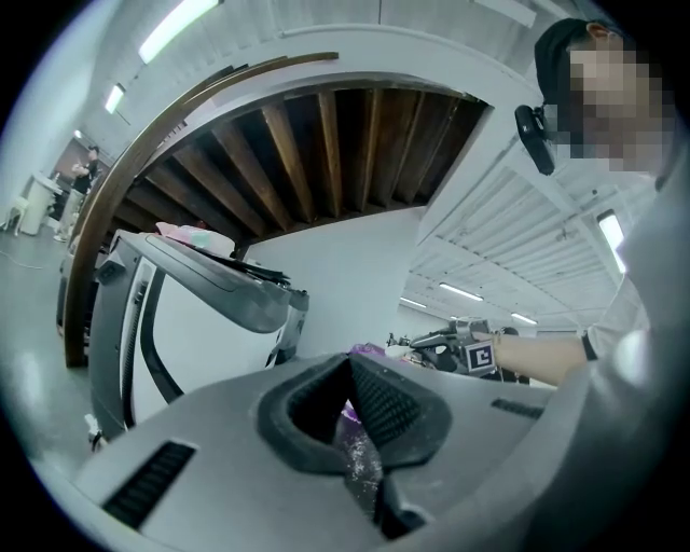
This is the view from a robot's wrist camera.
Guess how far the spot at pixel column 250, row 221 is from the lens. (Unit: feet) 4.5 feet
Which is farther out, the spot at pixel column 452, row 311 or the spot at pixel column 330, row 157? the spot at pixel column 452, row 311
Between the spot at pixel column 479, row 258 and the spot at pixel column 271, row 287, which is further from where the shot was taken? the spot at pixel column 479, row 258
Now find how far the spot at pixel column 271, row 287 is from the spot at pixel column 250, row 221. (Unit: feet) 4.1 feet
